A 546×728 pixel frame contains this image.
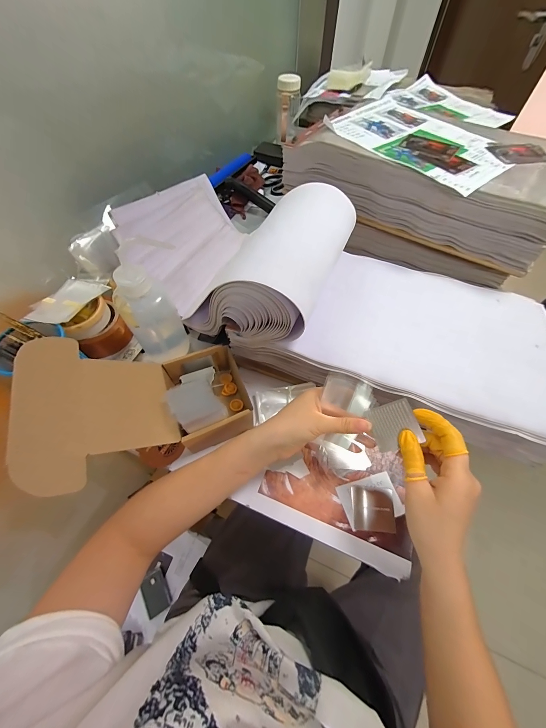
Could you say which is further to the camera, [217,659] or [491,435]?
[491,435]

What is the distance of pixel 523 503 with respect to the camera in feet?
3.107

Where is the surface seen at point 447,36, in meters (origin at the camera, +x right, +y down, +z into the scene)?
(0.908, -1.705, 1.443)

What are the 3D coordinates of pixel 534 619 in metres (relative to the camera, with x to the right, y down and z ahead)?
(0.765, 0.745, 0.810)

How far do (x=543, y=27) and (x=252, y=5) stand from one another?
3.230 ft

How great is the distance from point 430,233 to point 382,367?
0.248 m

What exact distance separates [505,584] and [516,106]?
67.17 inches

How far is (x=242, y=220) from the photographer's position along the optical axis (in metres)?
0.729

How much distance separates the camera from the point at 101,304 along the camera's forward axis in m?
0.460

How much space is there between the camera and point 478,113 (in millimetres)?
695

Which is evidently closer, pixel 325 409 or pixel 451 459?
pixel 451 459

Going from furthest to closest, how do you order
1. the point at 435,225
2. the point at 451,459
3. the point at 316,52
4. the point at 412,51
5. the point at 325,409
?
the point at 412,51, the point at 316,52, the point at 435,225, the point at 325,409, the point at 451,459

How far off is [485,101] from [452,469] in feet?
3.408

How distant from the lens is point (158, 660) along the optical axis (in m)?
0.259

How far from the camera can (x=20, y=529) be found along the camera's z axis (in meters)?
0.846

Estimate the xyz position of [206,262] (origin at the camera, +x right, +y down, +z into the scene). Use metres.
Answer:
(-0.135, -0.206, 0.562)

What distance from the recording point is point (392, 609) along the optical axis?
0.480 m

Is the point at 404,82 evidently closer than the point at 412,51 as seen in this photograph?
Yes

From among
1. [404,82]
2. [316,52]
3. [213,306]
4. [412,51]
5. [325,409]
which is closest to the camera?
[325,409]

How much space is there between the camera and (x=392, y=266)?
1.637 feet

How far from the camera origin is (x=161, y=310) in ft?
1.317

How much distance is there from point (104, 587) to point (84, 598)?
0.017 metres

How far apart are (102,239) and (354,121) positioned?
1.685 feet
